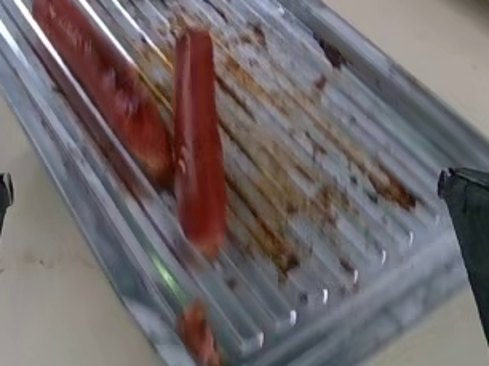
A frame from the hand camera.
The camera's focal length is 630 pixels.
Could you estimate how far the sausages is from the camera? Round it.
23 centimeters.
